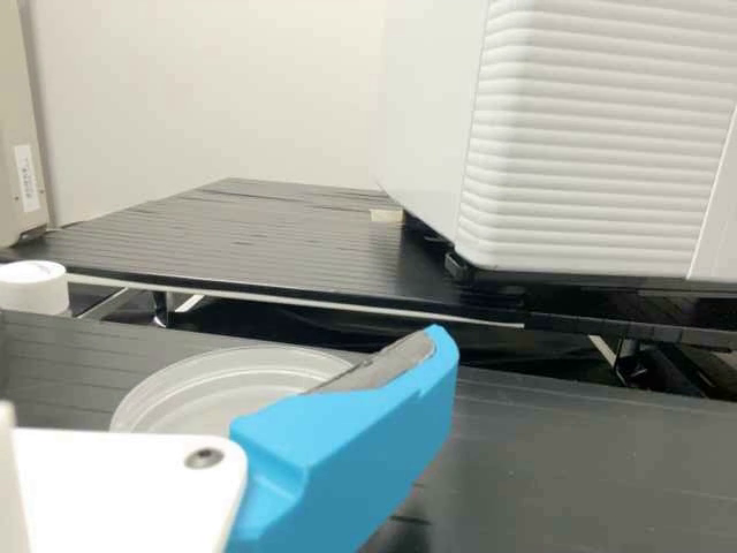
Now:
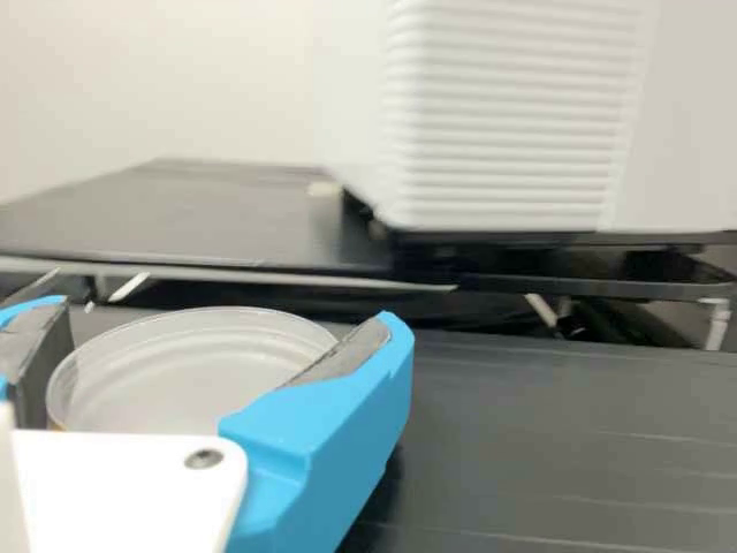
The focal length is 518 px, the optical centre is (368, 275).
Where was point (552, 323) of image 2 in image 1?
[612, 362]
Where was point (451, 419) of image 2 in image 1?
[540, 470]
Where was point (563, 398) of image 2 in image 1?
[652, 454]
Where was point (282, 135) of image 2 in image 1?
[343, 160]
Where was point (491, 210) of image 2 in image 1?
[570, 253]
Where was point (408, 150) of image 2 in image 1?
[490, 192]
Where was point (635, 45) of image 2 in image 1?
[726, 96]
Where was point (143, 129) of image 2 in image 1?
[211, 151]
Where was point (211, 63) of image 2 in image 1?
[279, 91]
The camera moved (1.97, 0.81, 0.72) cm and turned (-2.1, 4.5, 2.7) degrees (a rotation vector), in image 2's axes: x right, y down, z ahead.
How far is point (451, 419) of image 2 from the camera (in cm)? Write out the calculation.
Same point in image 1: (540, 470)
Lens distortion: small
With the camera's turn undone = (540, 470) rotated by (2.1, -4.5, -2.7) degrees = (502, 437)
Disparity in x = 502 - 451 = 51 px
Pixels from centre = 502 - 368 = 134 px
Depth = (focal length * move right - pixels from centre * move ahead) / disparity = (518 * 1.97 - 134 * 0.72) / 51 = (1020.46 - 96.48) / 51 = 923.98 / 51 = 18.1 cm
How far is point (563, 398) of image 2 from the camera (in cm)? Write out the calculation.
Same point in image 1: (652, 454)
Lens distortion: small
With the camera's turn undone = (652, 454) rotated by (2.1, -4.5, -2.7) degrees = (606, 415)
Disparity in x = 606 - 563 = 43 px
Pixels from centre = 606 - 368 = 238 px
Depth = (focal length * move right - pixels from centre * move ahead) / disparity = (518 * 1.97 - 238 * 0.72) / 43 = (1020.46 - 171.36) / 43 = 849.1 / 43 = 19.7 cm
